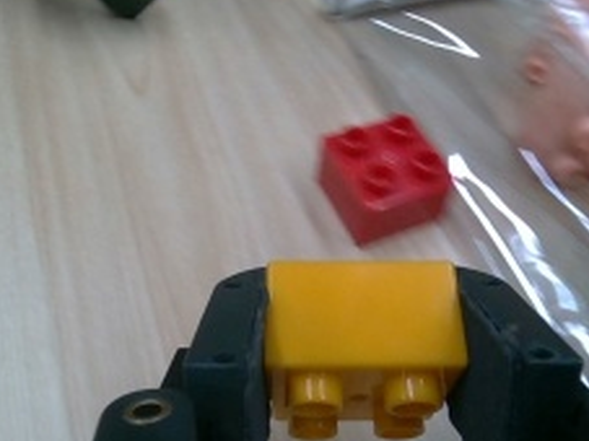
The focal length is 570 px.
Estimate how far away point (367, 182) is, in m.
0.162
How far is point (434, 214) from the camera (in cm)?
17.8
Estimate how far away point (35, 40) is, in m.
0.214
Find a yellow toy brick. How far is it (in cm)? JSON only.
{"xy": [367, 348], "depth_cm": 8.6}
